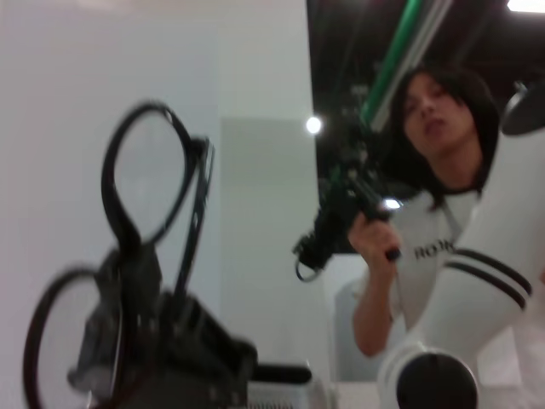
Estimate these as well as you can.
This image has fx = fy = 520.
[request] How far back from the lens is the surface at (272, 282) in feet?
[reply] That's 6.0 ft.
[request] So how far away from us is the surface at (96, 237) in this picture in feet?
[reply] Somewhere near 2.7 ft.
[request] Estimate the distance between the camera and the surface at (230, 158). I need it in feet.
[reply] Roughly 6.6 ft from the viewpoint.
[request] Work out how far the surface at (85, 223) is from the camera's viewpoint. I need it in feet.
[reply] 2.7 ft, roughly.
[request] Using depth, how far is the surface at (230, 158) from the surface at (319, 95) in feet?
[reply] About 11.8 ft, straight-line.
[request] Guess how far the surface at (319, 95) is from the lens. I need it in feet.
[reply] It's roughly 17.7 ft from the lens.
